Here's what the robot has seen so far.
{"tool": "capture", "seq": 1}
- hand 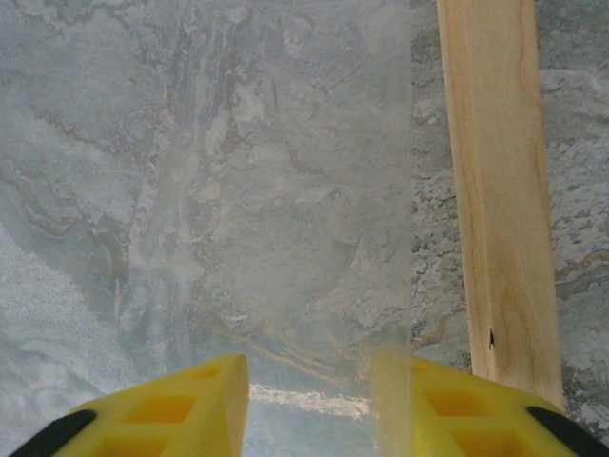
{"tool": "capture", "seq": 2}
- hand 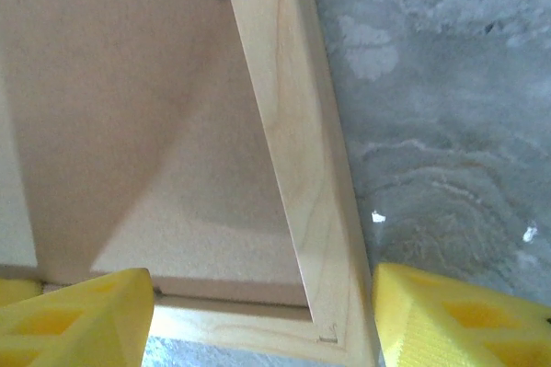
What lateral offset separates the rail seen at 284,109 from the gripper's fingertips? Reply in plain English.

Measured left/right from the fingertips, the rail seen at 284,109 sits 0.005 metres right.

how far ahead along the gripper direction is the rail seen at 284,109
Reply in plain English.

Depth-wise, along the approach, the rail seen at 284,109 lies in front of the fingers by 0.012 metres.

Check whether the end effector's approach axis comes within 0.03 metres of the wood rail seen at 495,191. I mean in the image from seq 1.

nope

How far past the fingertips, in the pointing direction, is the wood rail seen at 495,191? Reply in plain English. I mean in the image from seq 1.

The wood rail seen at 495,191 lies ahead of the gripper tips, along the gripper axis, by 0.021 metres.

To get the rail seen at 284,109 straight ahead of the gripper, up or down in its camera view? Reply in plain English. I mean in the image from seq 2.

In the camera picture, the jaws need to travel toward the rail seen at 284,109 by going up.

